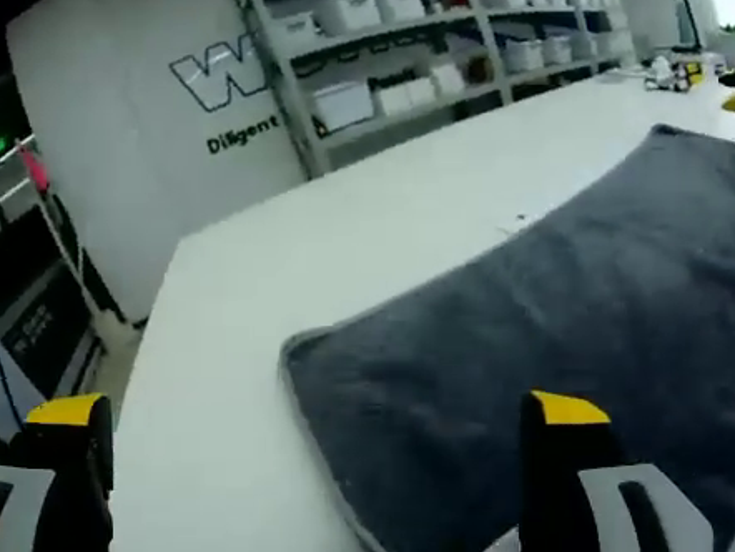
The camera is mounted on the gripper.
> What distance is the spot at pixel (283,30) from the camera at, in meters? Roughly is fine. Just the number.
1.65
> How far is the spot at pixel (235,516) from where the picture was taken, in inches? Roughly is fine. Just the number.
6
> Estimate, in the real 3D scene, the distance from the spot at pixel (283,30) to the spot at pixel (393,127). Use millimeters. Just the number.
1159
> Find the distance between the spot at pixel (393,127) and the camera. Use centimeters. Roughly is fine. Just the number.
255
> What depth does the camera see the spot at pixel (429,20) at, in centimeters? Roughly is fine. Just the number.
178
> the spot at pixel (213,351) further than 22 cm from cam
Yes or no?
Yes
